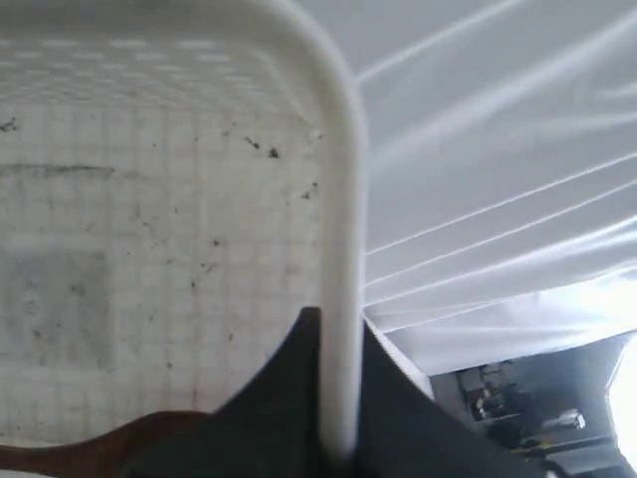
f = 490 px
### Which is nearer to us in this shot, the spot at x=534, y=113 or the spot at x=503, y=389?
The spot at x=534, y=113.

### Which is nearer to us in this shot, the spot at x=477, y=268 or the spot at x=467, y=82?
The spot at x=467, y=82.

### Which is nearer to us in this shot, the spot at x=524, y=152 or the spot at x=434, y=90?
The spot at x=434, y=90.

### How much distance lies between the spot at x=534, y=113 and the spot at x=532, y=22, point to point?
17.5 centimeters.

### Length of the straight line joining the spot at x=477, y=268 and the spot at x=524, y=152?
35.4 centimeters.

